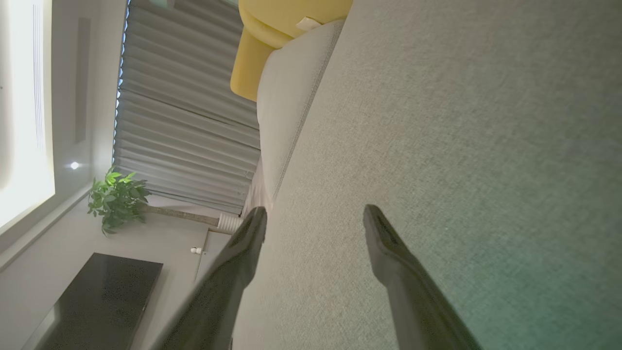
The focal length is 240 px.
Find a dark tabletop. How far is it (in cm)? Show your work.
Location: (102, 296)
Endpoints: (62, 294), (137, 325)
Size in the image = sqrt((137 - 62)^2 + (325 - 294)^2) = 81 px
Physical size: about 76.1 cm
Distance = focal length * physical size / size in the image = 240 * 76.1 / 81 = 225.5 cm
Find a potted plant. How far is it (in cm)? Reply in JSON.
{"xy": [116, 199], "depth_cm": 296.1}
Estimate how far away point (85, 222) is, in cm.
297.3
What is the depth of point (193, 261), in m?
3.179
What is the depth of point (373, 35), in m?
0.243
